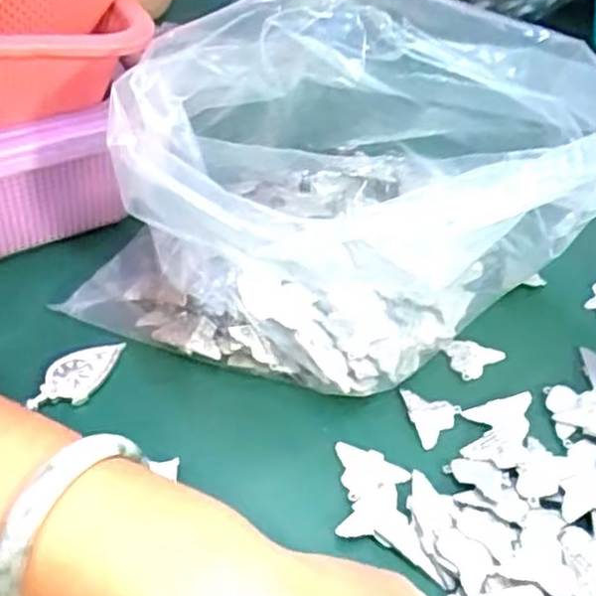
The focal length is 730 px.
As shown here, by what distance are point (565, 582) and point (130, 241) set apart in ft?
0.975

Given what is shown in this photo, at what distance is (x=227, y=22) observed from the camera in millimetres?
328

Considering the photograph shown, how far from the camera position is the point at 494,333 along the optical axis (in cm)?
40.9

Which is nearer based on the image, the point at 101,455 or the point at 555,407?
the point at 101,455

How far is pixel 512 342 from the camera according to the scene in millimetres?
406

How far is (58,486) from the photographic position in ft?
0.728

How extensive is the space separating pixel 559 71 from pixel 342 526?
227mm

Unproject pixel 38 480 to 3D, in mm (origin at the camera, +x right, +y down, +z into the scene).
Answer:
(-78, 54, 220)

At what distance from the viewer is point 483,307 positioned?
0.422 meters

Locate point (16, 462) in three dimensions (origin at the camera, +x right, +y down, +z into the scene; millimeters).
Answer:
(-88, 51, 229)

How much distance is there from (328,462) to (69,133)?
21.3 centimetres

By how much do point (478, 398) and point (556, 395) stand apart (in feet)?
0.132

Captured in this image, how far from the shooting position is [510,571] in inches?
11.59

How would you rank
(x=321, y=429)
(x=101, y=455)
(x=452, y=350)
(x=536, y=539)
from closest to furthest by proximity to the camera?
(x=101, y=455) → (x=536, y=539) → (x=321, y=429) → (x=452, y=350)

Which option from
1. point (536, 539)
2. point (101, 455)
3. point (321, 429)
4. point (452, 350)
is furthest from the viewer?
point (452, 350)

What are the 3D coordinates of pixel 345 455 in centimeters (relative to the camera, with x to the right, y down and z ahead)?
(2.2, 7.4, 34.6)

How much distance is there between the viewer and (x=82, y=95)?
0.393 meters

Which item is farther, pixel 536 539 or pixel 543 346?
pixel 543 346

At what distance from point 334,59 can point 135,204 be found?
0.131 meters

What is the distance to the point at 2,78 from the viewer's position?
0.355 m

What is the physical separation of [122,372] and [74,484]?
15.7cm

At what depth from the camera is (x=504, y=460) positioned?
34.1 cm

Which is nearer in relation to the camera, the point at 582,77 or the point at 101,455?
the point at 101,455
